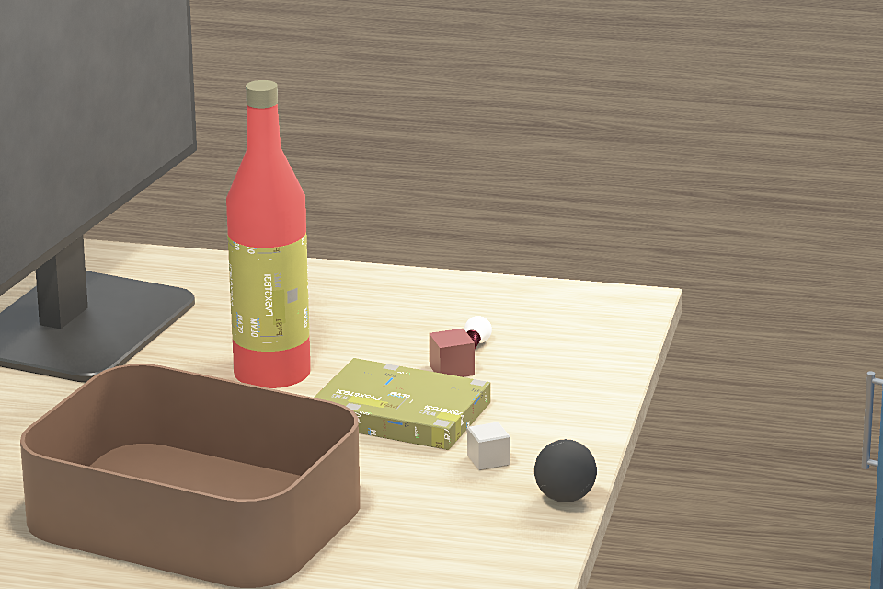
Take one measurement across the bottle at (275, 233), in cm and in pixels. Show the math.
Physical size ≈ 7.4 cm
Edge pixels: (228, 235), (305, 232)
Size in pixels = √((305 − 228)² + (235 − 232)²) = 77 px
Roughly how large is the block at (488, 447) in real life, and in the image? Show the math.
Physical size ≈ 4.1 cm
Edge pixels: (488, 423), (488, 467)
Size in pixels = 467 − 423 = 44 px
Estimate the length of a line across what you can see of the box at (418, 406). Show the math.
Physical size ≈ 15.3 cm
Edge pixels: (321, 389), (476, 417)
Size in pixels = √((476 − 321)² + (417 − 389)²) = 158 px
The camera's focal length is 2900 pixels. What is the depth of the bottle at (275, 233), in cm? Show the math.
Distance from the camera = focal length × physical size ÷ size in pixels = 2900 × 7.4 ÷ 77 = 278.7 cm
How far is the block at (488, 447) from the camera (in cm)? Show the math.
Distance from the camera = focal length × physical size ÷ size in pixels = 2900 × 4.1 ÷ 44 = 270.2 cm
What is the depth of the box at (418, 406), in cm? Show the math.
Distance from the camera = focal length × physical size ÷ size in pixels = 2900 × 15.3 ÷ 158 = 280.8 cm
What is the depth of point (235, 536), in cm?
246.4
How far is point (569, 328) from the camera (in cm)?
294.9
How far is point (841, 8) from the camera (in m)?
6.65
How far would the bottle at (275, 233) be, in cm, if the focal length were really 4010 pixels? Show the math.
Distance from the camera = focal length × physical size ÷ size in pixels = 4010 × 7.4 ÷ 77 = 385.4 cm
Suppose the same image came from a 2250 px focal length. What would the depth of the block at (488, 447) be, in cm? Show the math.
Distance from the camera = focal length × physical size ÷ size in pixels = 2250 × 4.1 ÷ 44 = 209.7 cm
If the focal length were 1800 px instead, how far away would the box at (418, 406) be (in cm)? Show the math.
Distance from the camera = focal length × physical size ÷ size in pixels = 1800 × 15.3 ÷ 158 = 174.3 cm
